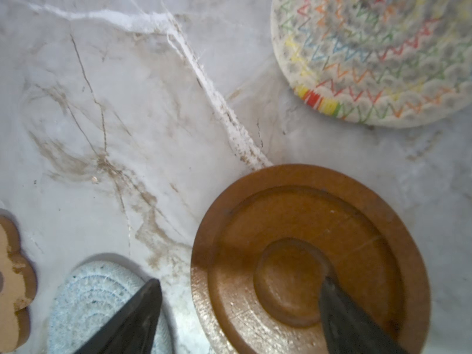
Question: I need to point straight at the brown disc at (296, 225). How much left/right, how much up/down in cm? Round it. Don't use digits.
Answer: Three centimetres right, two centimetres up.

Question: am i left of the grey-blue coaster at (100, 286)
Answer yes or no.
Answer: No.

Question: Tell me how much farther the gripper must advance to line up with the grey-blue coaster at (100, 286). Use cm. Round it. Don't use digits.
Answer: Three centimetres.

